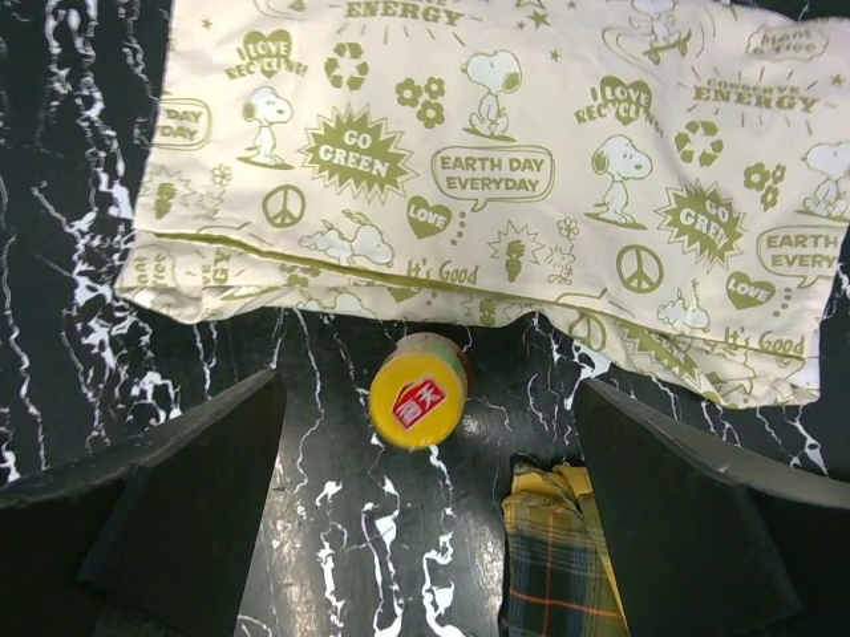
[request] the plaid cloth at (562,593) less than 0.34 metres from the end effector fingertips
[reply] yes
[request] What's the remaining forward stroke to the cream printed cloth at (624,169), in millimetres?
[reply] around 200 millimetres
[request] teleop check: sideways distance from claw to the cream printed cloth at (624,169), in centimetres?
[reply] 12.4 centimetres right
